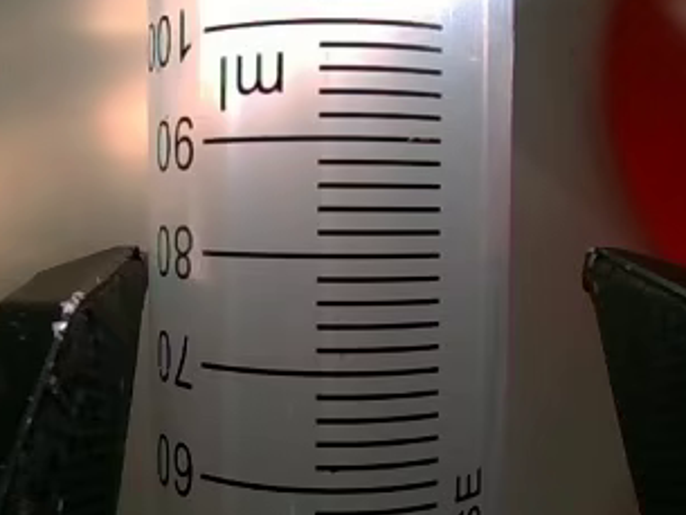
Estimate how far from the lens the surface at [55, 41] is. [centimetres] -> Roughly 10.5 cm.
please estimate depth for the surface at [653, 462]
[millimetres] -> Roughly 88 mm.
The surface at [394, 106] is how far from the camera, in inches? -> Roughly 3.5 in.
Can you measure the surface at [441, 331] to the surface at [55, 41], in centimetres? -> Roughly 5.8 cm.
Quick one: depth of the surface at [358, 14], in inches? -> Roughly 3.4 in.
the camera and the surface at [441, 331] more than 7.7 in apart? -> No.
